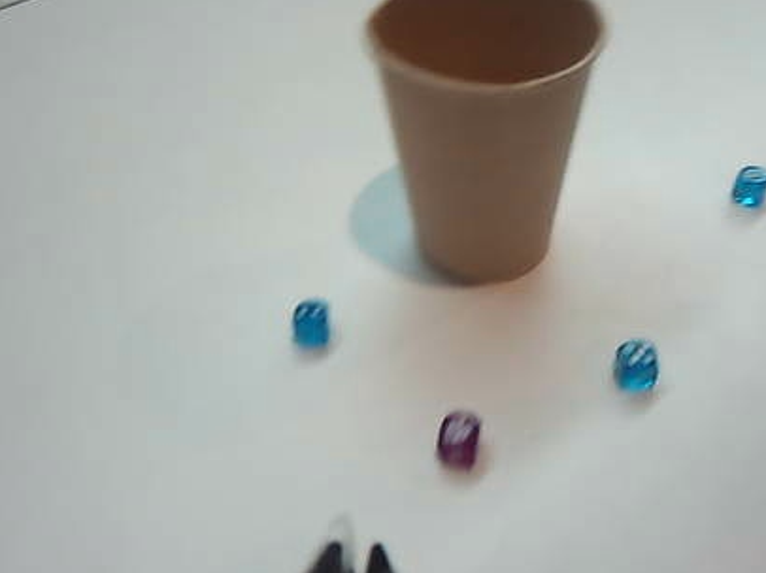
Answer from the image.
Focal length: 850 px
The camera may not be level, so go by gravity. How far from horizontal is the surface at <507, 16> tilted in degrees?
75
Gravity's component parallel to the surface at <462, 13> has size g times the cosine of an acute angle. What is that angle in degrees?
13
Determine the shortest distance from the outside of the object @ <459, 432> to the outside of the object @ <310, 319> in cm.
5.7
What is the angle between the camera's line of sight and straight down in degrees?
43
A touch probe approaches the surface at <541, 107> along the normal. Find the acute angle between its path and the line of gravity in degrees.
81
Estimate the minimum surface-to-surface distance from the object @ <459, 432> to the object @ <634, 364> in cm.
4.8
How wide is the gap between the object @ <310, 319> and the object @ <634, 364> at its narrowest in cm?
9.7
